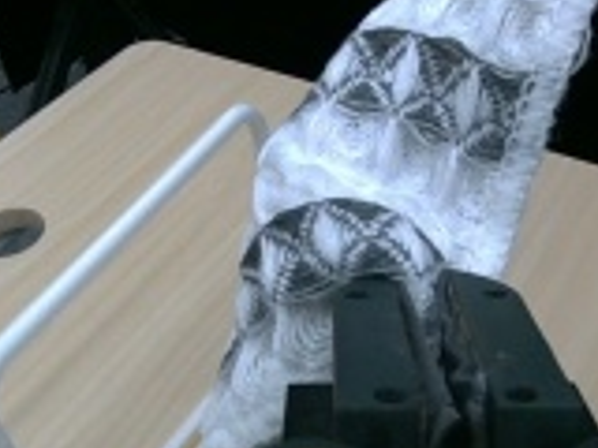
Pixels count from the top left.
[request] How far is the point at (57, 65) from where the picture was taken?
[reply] Around 1543 millimetres.
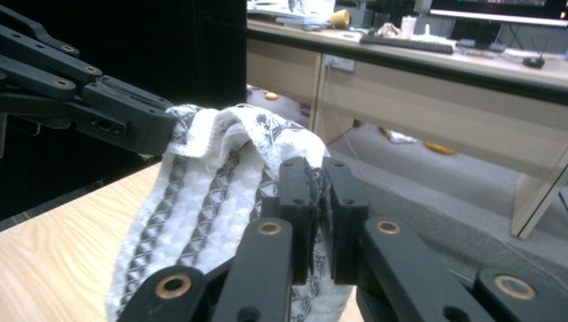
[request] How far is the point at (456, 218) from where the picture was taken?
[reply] Around 1471 millimetres.
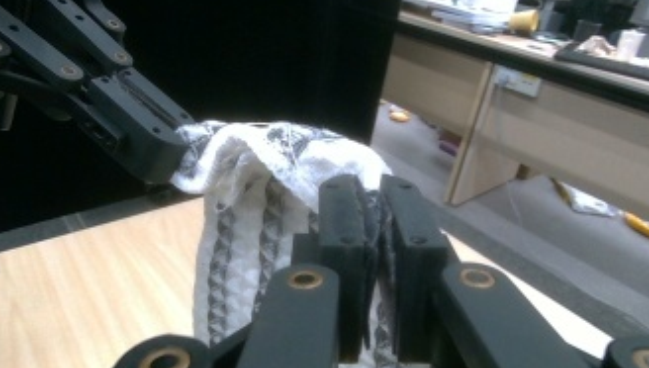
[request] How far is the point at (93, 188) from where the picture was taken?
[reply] Around 1199 millimetres.
